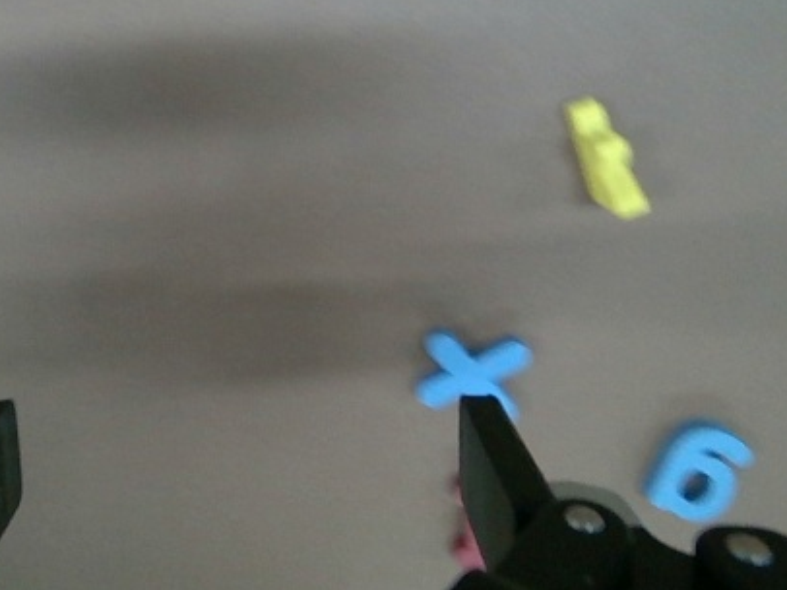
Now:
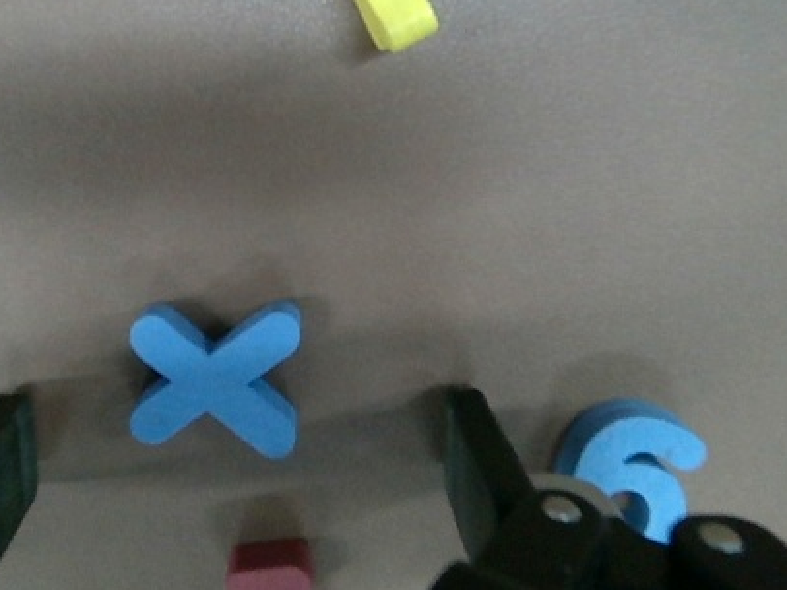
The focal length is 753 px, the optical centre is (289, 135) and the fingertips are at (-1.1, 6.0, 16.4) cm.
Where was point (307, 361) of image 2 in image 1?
[533, 375]
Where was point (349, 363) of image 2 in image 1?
[555, 380]
